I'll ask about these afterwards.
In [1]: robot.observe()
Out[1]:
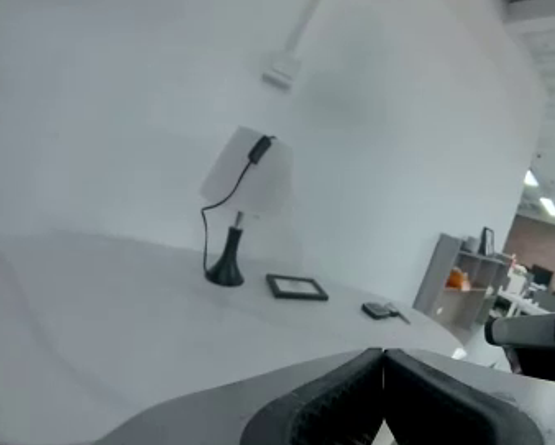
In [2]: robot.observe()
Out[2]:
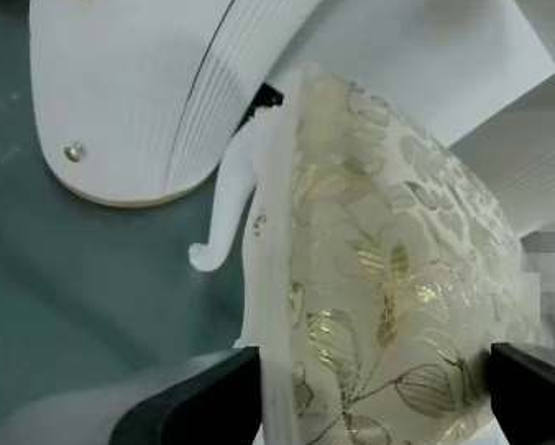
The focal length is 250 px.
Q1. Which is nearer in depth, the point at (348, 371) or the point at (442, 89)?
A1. The point at (348, 371).

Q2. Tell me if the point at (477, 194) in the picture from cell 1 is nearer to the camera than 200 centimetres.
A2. Yes.

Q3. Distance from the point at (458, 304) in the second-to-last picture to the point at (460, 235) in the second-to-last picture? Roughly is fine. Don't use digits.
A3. Fifty-two centimetres.

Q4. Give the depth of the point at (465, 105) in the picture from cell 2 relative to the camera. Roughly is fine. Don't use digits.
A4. Thirty-nine centimetres.

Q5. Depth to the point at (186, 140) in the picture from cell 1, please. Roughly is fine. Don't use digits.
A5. Seventy centimetres.

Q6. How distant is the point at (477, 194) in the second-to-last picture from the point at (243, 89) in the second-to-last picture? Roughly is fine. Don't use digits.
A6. One hundred thirty centimetres.

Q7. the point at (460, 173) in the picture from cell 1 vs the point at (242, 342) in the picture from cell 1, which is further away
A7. The point at (460, 173) in the picture from cell 1.

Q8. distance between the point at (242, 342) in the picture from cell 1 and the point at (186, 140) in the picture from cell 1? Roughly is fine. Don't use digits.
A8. Fifty-three centimetres.

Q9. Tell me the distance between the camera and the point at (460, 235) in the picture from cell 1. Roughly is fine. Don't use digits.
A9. One hundred fourteen centimetres.

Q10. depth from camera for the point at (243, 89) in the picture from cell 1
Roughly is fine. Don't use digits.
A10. Sixty-nine centimetres.

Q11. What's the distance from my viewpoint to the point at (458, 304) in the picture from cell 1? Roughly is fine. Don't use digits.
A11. One hundred twenty-seven centimetres.

